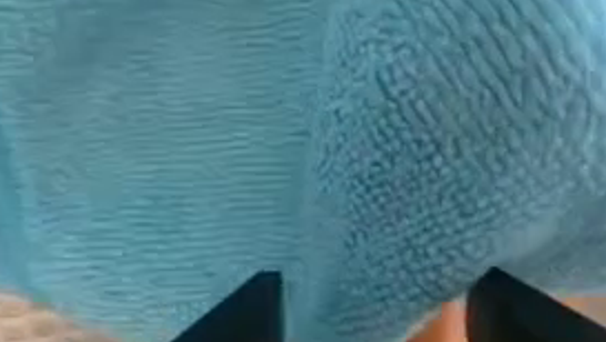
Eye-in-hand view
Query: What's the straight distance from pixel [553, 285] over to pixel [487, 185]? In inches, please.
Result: 0.8in.
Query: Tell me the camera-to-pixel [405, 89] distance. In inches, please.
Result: 3.5in.
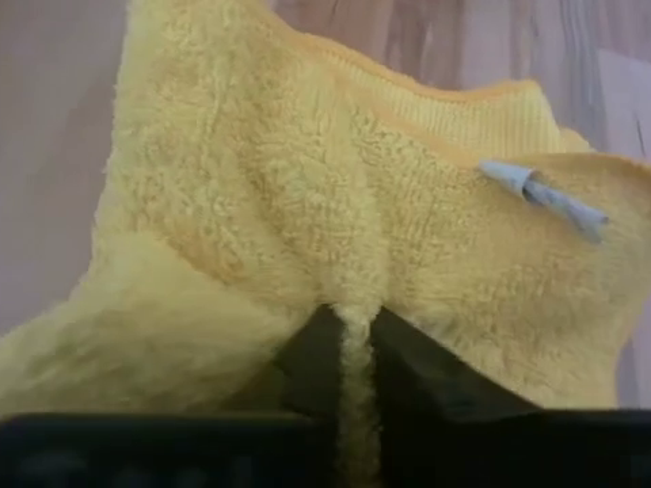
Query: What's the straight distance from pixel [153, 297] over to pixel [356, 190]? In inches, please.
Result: 2.1in.
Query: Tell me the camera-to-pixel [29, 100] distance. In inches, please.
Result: 4.2in.
